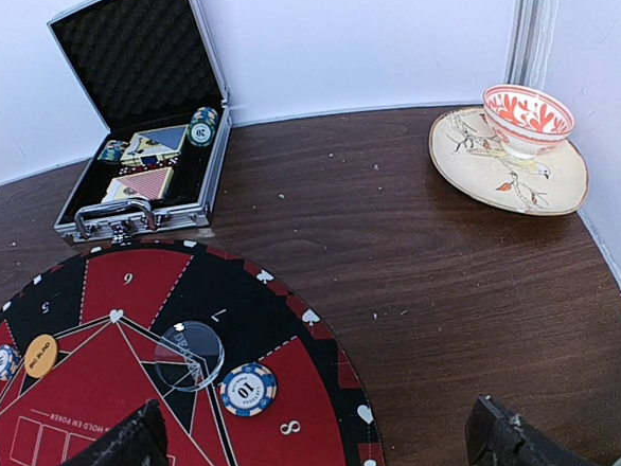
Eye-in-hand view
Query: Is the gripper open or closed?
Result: The gripper is open, with its two fingers held wide apart.
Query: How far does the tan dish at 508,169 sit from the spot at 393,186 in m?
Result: The distance is about 0.137 m.
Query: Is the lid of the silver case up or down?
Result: The lid of the case is up, so the case is open.
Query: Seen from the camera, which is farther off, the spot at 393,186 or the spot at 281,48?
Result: The spot at 281,48 is farther.
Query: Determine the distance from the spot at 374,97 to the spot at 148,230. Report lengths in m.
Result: I get 0.363 m.
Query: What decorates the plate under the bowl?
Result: The plate has a painted bird and leafy branches on it.
